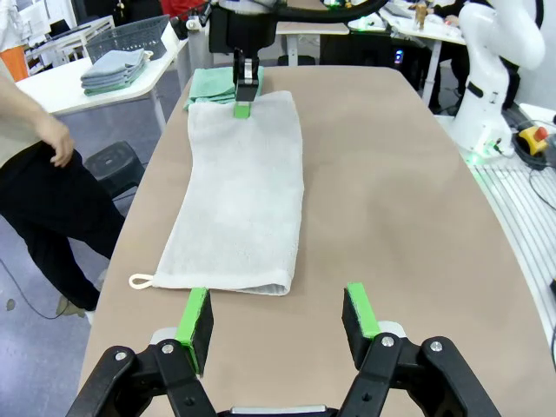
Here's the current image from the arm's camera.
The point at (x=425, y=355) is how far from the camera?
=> 9.0 cm from the camera.
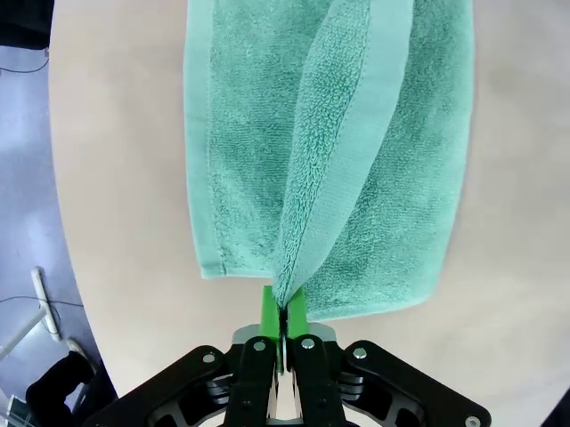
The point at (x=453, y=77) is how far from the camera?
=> 16.6 cm from the camera.
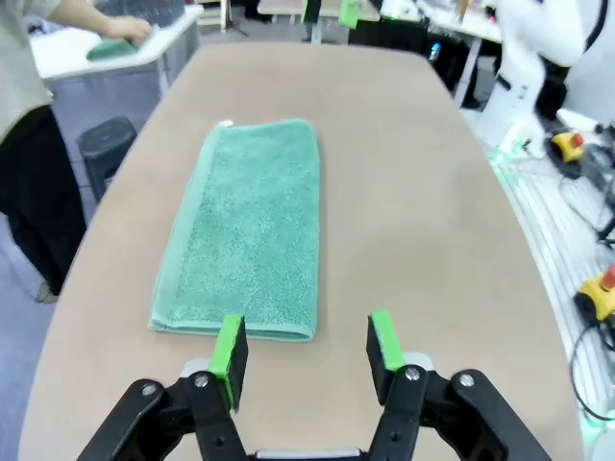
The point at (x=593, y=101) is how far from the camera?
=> 179.2 cm from the camera.
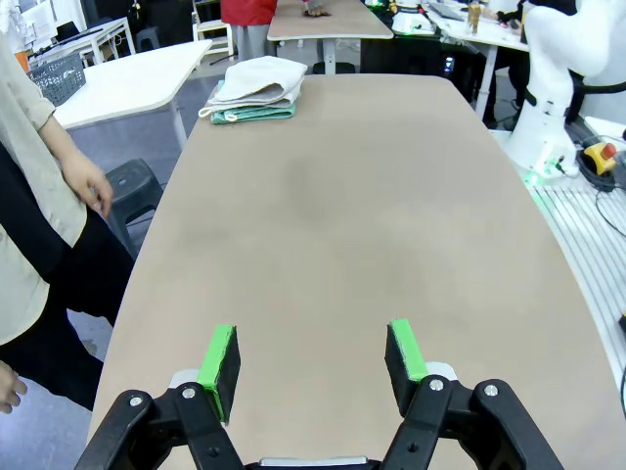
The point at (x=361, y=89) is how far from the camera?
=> 75.8 cm from the camera.
